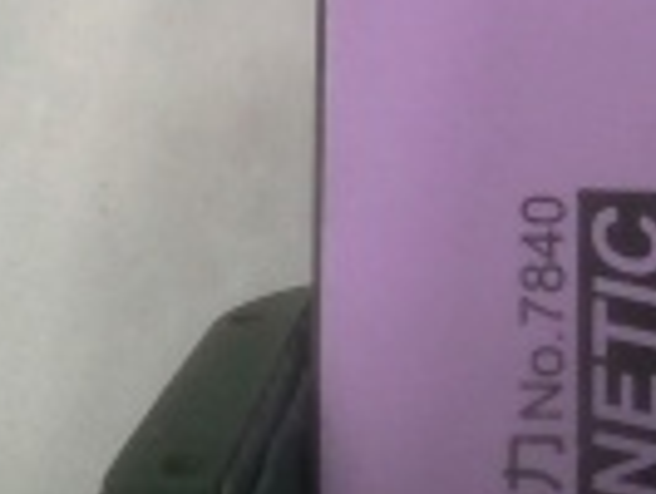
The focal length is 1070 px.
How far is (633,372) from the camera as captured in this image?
7.5 cm

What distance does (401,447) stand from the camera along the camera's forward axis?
0.08 m

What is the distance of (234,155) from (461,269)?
6.9cm

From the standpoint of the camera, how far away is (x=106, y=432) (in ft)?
0.43

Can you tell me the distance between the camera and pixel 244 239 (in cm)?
13.7

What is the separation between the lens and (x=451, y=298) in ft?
0.25

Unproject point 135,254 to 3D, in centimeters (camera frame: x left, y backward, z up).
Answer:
(2.3, -13.7, -0.1)

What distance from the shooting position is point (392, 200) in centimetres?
7.8

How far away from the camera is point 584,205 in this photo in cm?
7.6

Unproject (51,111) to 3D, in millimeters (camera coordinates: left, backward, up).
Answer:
(34, -145, 17)

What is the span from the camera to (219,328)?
93 millimetres

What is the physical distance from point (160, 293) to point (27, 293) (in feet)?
0.05

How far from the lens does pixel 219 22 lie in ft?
0.48

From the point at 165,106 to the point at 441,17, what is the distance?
0.07 metres

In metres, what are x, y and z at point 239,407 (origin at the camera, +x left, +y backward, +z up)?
(0.006, -0.076, -0.011)
